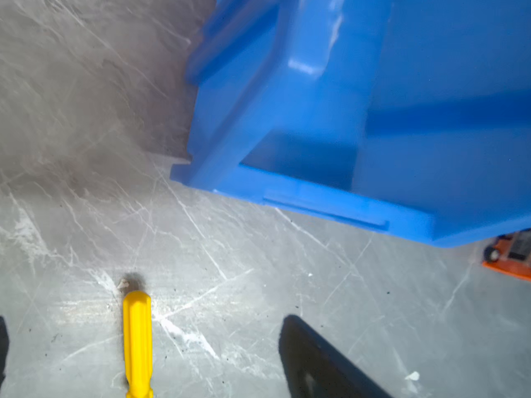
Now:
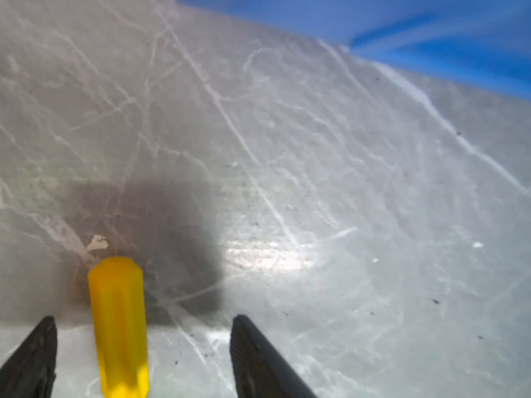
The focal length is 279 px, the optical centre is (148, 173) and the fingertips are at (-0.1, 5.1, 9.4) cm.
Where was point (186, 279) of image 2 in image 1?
[170, 303]
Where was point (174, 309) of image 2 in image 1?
[164, 322]
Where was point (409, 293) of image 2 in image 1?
[284, 303]
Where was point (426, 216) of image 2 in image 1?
[285, 261]
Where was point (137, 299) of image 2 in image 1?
[147, 313]
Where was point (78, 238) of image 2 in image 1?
[112, 281]
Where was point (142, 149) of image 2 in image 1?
[148, 232]
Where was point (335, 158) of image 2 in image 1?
[240, 234]
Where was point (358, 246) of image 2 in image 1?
[256, 278]
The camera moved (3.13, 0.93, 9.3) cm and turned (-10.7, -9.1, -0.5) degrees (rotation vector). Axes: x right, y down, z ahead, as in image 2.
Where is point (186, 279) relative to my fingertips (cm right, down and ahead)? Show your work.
Match in image 1: (170, 303)
Lens distortion: small, but non-square pixels can throw off triangulation
Depth ≈ 10.6 cm
Right of the camera ≈ 1.4 cm
Down from the camera ≈ 3.8 cm
From the fingertips = (right, down, depth) − fingertips = (1.4, 3.8, 10.6) − (-0.1, 5.1, 9.4) = (1.5, -1.3, 1.2) cm
Between the fingers? no
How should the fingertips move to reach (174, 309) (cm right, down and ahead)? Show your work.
Match in image 1: (164, 322)
Lens distortion: small, but non-square pixels can throw off triangulation
Depth ≈ 10.9 cm
Right of the camera ≈ 1.0 cm
Down from the camera ≈ 5.0 cm
From the fingertips = (right, down, depth) − fingertips = (1.0, 5.0, 10.9) − (-0.1, 5.1, 9.4) = (1.1, -0.1, 1.5) cm
Between the fingers? maybe
